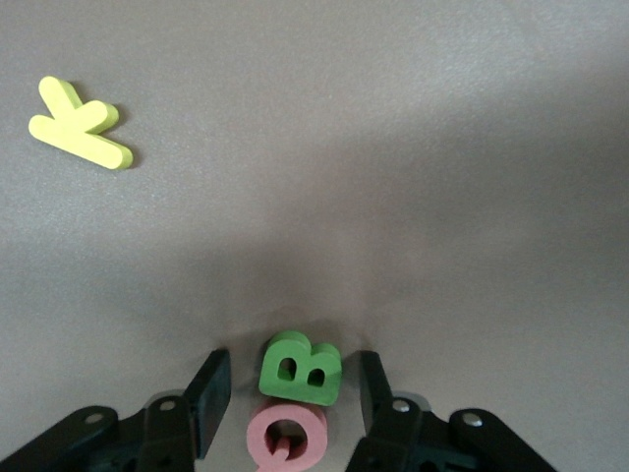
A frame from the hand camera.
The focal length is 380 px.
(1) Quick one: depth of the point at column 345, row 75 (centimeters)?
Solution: 13.4 cm
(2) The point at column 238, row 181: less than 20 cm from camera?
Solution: yes
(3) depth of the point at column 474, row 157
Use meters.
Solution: 0.140 m
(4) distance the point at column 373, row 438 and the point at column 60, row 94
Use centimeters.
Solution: 14.5 cm
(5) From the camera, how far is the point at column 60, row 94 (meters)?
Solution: 0.128 m
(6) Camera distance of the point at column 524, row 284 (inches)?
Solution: 5.9 in
